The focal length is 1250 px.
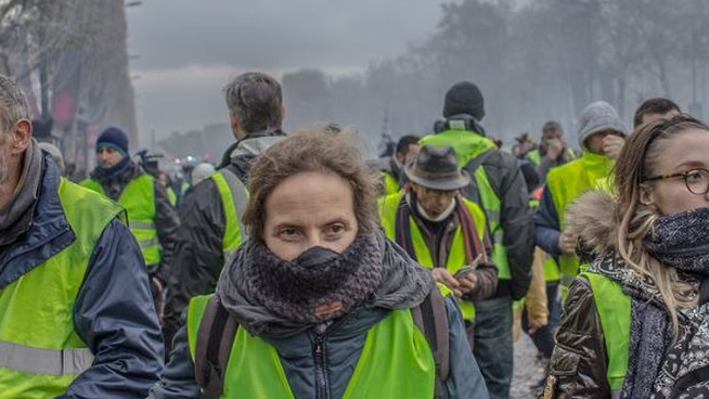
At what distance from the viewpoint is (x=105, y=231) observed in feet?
11.0

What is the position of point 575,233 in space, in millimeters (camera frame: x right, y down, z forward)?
(582, 90, 3292)

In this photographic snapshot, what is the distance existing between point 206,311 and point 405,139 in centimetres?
843

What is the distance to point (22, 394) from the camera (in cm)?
320

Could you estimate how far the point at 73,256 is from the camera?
3.29 m

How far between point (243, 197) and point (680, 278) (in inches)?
104

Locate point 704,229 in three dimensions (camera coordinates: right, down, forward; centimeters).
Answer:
(80, 7, 284)

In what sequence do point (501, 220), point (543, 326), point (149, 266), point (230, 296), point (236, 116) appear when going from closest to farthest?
point (230, 296), point (236, 116), point (501, 220), point (543, 326), point (149, 266)

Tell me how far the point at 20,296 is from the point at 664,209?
1638mm

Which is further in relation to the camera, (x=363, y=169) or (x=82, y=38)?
(x=82, y=38)

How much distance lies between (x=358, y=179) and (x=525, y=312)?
22.0 feet

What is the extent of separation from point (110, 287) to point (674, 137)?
4.91ft

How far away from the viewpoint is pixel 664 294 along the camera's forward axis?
9.25 ft

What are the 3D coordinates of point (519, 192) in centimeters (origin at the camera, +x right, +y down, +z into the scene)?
(88, -4, 668)

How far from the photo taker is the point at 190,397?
9.22 ft

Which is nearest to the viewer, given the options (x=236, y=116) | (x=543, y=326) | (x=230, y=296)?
(x=230, y=296)

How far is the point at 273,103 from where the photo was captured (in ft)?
17.5

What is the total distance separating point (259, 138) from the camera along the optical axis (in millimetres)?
5307

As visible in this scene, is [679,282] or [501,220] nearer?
[679,282]

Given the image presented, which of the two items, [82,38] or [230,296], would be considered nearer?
[230,296]

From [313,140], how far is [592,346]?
79 centimetres

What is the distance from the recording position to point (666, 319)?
2.82 m

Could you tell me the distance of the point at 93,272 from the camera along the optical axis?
329 centimetres
